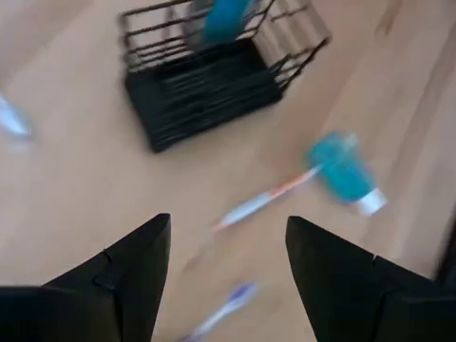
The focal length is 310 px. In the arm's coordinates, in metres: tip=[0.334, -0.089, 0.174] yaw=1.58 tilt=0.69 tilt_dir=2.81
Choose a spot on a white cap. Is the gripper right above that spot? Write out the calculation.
White cap: pixel (372, 200)
Going straight down, the gripper lands at: (157, 251)
Offset right in the picture ≈ 0.217 m
Offset up in the picture ≈ 0.052 m
Picture right, in the arm's axes = (cos(yaw), sin(yaw)) = (cos(1.58), sin(1.58)) = (-0.009, 1.000)
Picture up, in the arm's axes = (-sin(yaw), cos(yaw)) = (-1.000, -0.009)
Move = offset right × picture right + offset up × picture up = 0.217 × (-0.009, 1.000) + 0.052 × (-1.000, -0.009) = (-0.054, 0.217) m
Target = tip + move = (0.334, -0.089) + (-0.054, 0.217) = (0.280, 0.128) m
Distance to move = √((-0.054)² + 0.217²) = 0.224 m
Lined up (within 0.02 m)? 0.224 ≥ 0.02, so no
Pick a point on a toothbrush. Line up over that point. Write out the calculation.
Toothbrush: pixel (241, 294)
Going straight down, the gripper lands at: (157, 251)
Offset right in the picture ≈ 0.081 m
Offset up in the picture ≈ -0.039 m
Picture right, in the arm's axes = (cos(yaw), sin(yaw)) = (cos(1.58), sin(1.58)) = (-0.009, 1.000)
Picture up, in the arm's axes = (-sin(yaw), cos(yaw)) = (-1.000, -0.009)
Move = offset right × picture right + offset up × picture up = 0.081 × (-0.009, 1.000) + (-0.039) × (-1.000, -0.009) = (0.038, 0.081) m
Target = tip + move = (0.334, -0.089) + (0.038, 0.081) = (0.372, -0.008) m
Distance to move = √(0.038² + 0.081²) = 0.089 m
Already lined up (within 0.02 m)? 0.089 ≥ 0.02, so no
